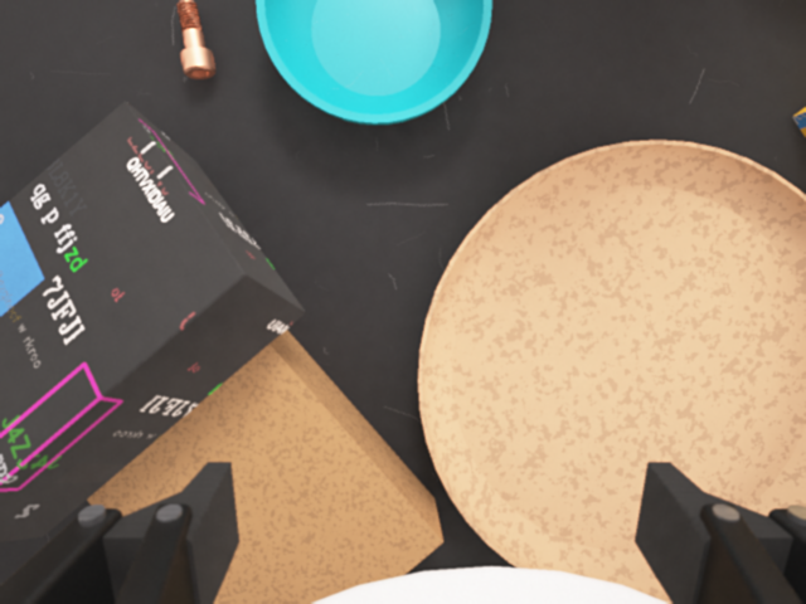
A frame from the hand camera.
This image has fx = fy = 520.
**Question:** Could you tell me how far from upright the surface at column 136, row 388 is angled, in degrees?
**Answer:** 27

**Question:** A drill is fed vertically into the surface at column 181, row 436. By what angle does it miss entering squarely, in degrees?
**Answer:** 0

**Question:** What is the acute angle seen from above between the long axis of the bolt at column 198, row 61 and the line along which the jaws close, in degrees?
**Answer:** 80

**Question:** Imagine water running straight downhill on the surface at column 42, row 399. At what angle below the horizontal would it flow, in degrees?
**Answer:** 27

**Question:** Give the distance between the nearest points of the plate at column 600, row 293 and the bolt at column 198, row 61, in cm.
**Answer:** 12

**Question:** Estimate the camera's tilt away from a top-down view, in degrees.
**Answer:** 4

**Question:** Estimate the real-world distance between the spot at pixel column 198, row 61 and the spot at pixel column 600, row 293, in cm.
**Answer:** 19

